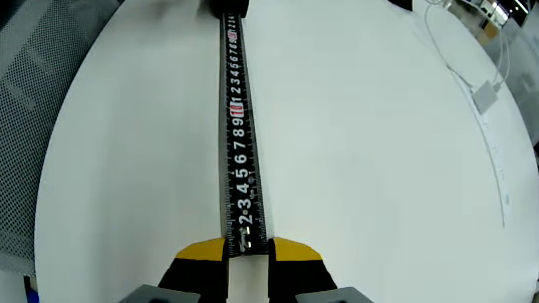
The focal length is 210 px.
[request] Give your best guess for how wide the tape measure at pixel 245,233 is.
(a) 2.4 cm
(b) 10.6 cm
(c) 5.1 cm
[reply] (a)
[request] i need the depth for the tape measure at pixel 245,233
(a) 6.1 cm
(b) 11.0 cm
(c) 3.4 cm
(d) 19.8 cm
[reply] (b)
